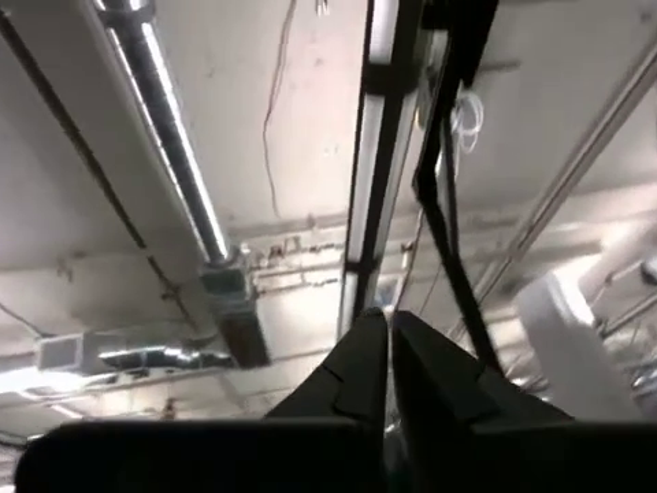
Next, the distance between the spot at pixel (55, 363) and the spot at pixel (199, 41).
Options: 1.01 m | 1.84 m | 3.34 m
3.34 m
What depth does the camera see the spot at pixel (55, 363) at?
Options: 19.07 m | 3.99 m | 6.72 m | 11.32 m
3.99 m
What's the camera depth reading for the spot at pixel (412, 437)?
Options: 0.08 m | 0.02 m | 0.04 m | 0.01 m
0.08 m
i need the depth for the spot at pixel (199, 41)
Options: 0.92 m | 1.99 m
1.99 m
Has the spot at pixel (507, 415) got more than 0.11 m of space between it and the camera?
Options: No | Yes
No
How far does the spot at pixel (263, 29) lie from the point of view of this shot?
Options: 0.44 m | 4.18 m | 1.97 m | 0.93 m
1.97 m
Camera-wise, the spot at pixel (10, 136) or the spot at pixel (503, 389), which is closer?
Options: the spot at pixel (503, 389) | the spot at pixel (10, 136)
the spot at pixel (503, 389)
